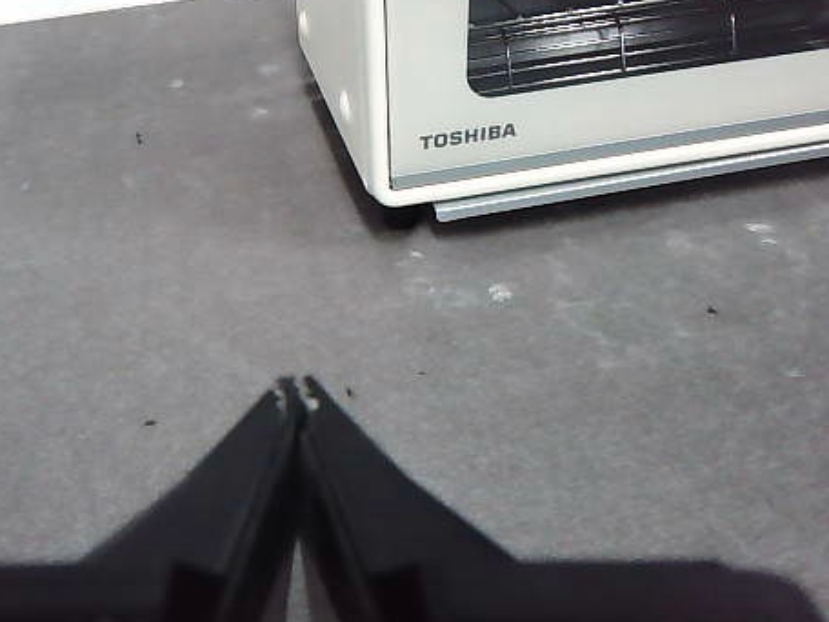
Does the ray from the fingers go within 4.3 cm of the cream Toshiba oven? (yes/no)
No.
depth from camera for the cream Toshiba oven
33.3 cm.
